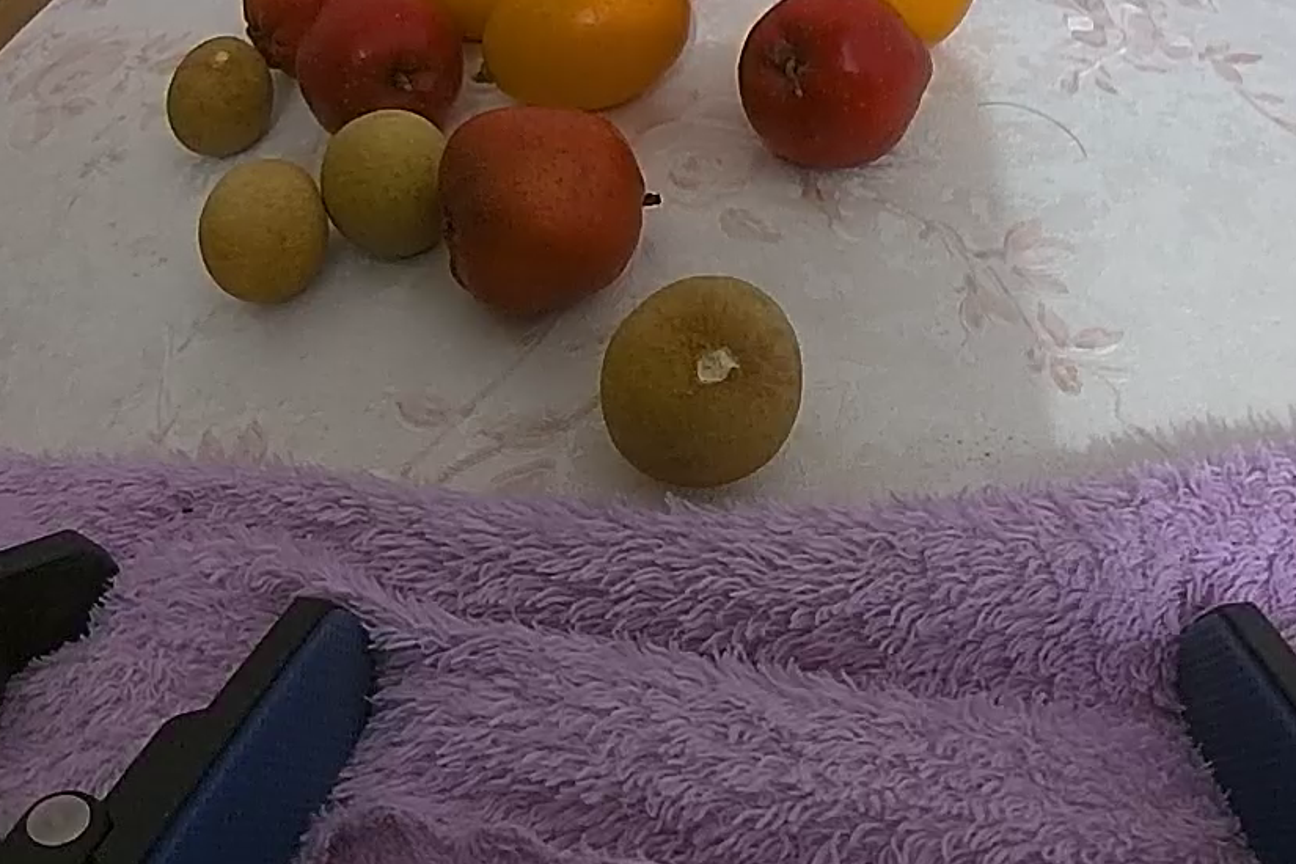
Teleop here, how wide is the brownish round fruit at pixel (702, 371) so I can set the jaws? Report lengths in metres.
0.025 m.
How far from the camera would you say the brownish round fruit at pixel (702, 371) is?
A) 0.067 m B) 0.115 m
B
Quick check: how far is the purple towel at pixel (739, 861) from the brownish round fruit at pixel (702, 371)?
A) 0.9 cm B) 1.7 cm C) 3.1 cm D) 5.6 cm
D
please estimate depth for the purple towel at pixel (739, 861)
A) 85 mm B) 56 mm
A
